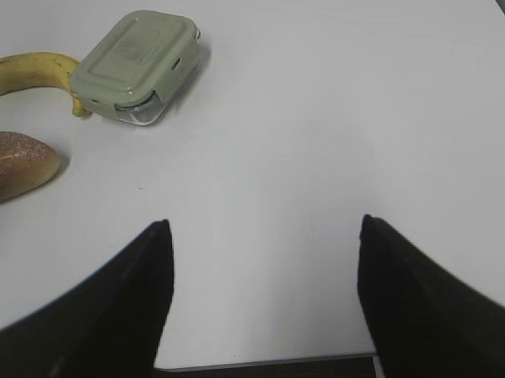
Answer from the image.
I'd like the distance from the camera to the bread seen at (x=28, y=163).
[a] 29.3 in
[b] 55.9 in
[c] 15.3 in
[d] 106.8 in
c
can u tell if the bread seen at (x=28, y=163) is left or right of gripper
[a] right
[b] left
b
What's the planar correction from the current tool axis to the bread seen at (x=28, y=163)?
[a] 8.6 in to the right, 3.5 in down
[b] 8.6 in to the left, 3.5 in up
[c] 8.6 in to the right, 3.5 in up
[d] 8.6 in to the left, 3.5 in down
d
